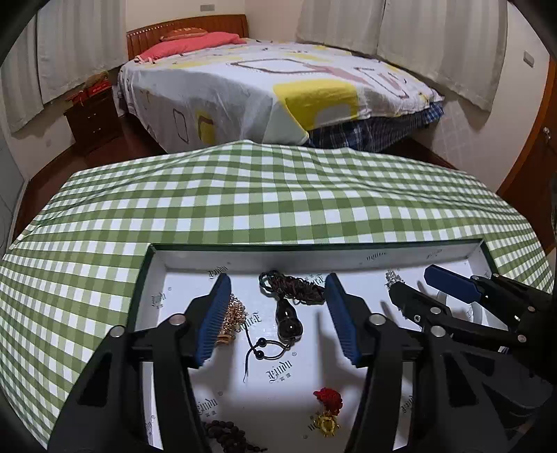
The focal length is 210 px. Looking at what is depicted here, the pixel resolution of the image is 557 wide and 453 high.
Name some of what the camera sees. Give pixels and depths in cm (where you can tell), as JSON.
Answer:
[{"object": "dark bead strand", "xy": [226, 432]}, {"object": "white tray", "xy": [347, 260], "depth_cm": 15.7}, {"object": "green-checked desk", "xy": [244, 199], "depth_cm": 21.0}]

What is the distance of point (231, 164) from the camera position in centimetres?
25.8

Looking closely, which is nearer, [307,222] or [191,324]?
[191,324]

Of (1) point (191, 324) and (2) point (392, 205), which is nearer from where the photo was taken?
(1) point (191, 324)

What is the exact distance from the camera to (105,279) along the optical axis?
0.147 m

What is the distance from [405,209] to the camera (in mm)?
204

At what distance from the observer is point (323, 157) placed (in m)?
0.311

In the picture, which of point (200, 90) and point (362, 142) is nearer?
point (200, 90)

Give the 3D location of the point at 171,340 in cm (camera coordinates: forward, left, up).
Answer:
(6.0, 3.7, -4.0)

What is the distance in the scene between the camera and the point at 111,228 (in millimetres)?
181

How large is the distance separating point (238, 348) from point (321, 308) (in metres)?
0.066

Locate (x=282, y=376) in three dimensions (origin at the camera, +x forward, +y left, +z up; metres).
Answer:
(0.116, -0.002, -0.100)

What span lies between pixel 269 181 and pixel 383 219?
0.131 meters

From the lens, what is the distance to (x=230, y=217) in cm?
19.8

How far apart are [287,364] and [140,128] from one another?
1946mm

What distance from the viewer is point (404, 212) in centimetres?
20.2

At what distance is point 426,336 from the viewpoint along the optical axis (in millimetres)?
57

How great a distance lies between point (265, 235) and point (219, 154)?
0.147m
